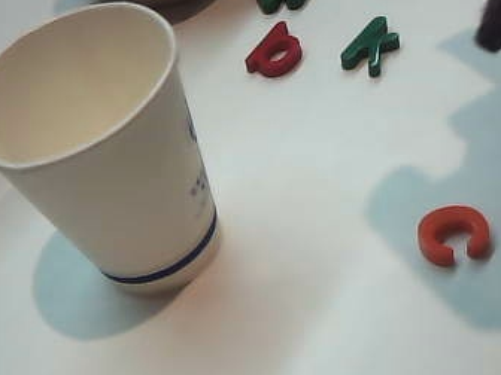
the paper cup at column 76, row 113 maximum length:
3.7 inches
object width the paper cup at column 76, row 113:
2.5 inches
